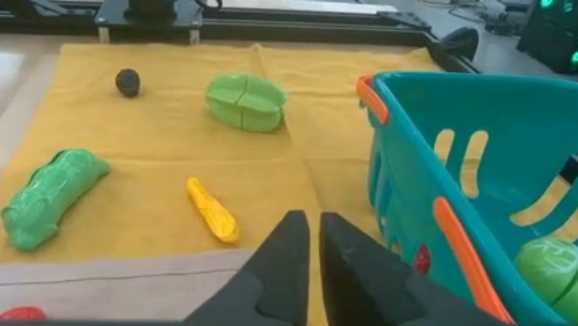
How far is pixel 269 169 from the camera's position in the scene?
1.127ft

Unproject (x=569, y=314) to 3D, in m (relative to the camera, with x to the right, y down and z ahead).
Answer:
(0.147, 0.079, 0.236)

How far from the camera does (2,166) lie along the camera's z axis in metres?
0.311

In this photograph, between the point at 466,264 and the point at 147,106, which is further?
the point at 147,106

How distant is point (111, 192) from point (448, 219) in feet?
0.733

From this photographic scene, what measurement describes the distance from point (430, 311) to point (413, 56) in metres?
0.544

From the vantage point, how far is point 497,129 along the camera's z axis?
328mm

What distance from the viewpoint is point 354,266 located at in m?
0.078

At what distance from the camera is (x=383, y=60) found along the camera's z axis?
1.794ft

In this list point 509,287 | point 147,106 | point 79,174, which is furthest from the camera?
point 147,106

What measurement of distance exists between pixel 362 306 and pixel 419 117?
0.260m

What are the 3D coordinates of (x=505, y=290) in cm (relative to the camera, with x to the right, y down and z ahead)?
(7.2, 4.2, 14.9)

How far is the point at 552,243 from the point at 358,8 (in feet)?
1.674

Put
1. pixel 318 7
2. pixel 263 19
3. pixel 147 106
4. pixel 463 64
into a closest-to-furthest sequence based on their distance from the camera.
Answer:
pixel 147 106, pixel 463 64, pixel 263 19, pixel 318 7

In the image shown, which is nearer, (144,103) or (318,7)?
(144,103)

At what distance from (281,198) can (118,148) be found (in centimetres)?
13.6

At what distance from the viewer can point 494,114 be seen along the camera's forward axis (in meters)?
0.322

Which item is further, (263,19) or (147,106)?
(263,19)

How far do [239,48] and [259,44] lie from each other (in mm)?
29

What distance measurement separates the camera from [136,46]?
1.656ft

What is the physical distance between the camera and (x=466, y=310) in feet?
0.210

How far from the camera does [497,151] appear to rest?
335mm

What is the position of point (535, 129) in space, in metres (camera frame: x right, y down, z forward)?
(0.174, -0.024, 0.320)
